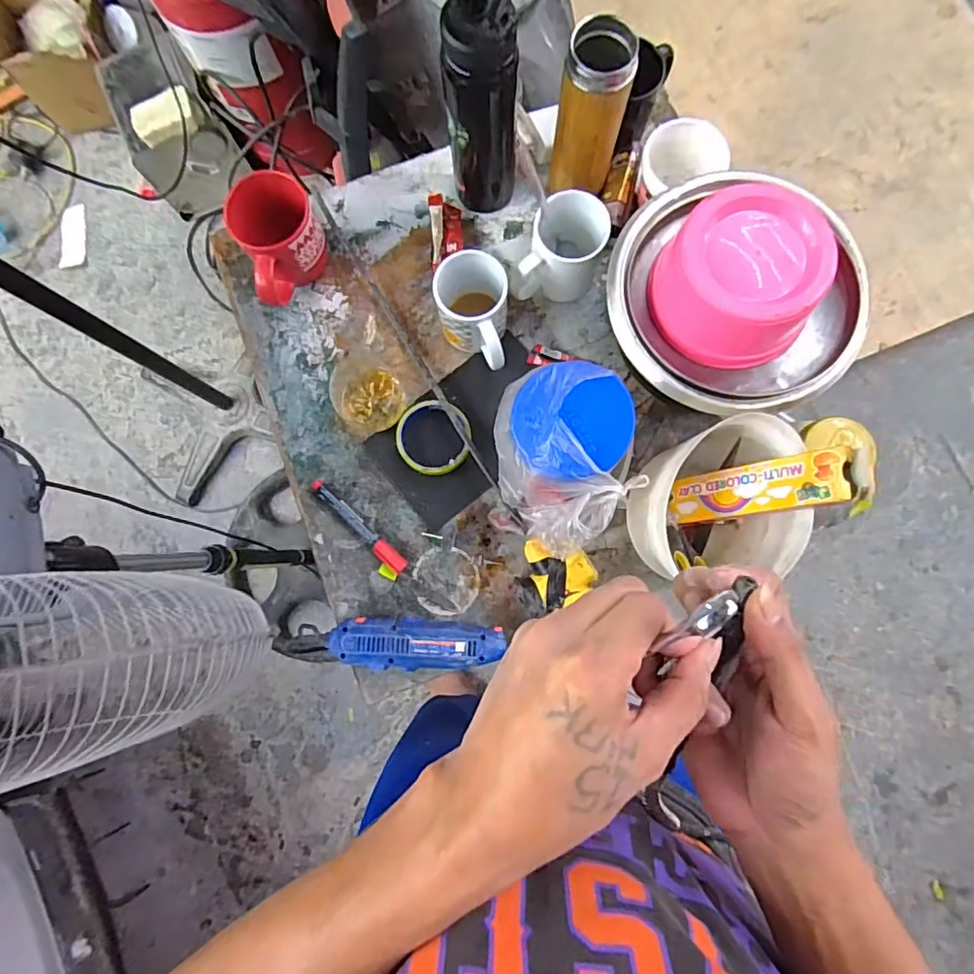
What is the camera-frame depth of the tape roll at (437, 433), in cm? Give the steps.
Edges: (432, 399), (432, 477)
Physical size parallel to the image plane ≈ 9.1 cm
Size in pixels = 477 − 399 = 78 px
Focal length ≈ 560 px
Distance from the camera = focal length × physical size ÷ size in pixels = 560 × 9.1 ÷ 78 = 65.3 cm
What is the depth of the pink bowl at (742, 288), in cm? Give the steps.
Edges: (649, 275), (836, 275)
Physical size parallel to the image plane ≈ 18.0 cm
Size in pixels = 836 − 649 = 187 px
Distance from the camera = focal length × physical size ÷ size in pixels = 560 × 18.0 ÷ 187 = 53.9 cm
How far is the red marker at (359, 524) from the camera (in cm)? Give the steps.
Edges: (313, 481), (404, 572)
Physical size parallel to the image plane ≈ 14.9 cm
Size in pixels = √((404 − 313)² + (572 − 481)²) = 129 px
Distance from the camera = focal length × physical size ÷ size in pixels = 560 × 14.9 ÷ 129 = 64.7 cm
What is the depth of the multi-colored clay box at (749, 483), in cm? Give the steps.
Edges: (668, 506), (850, 481)
Physical size parallel to the image plane ≈ 17.5 cm
Size in pixels = √((850 − 668)² + (506 − 481)²) = 184 px
Distance from the camera = focal length × physical size ÷ size in pixels = 560 × 17.5 ÷ 184 = 53.3 cm
